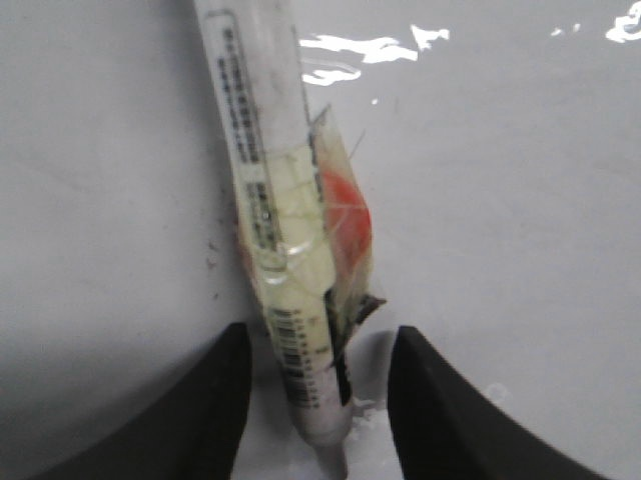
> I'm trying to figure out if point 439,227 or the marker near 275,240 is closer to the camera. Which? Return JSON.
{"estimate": "marker near 275,240"}
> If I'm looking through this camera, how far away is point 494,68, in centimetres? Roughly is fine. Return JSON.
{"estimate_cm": 11}
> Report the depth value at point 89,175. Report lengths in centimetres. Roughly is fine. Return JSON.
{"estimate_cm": 10}
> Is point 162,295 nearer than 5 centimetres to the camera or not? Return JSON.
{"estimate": false}
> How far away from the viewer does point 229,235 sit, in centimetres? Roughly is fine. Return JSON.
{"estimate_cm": 11}
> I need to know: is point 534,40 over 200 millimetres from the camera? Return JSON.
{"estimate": false}
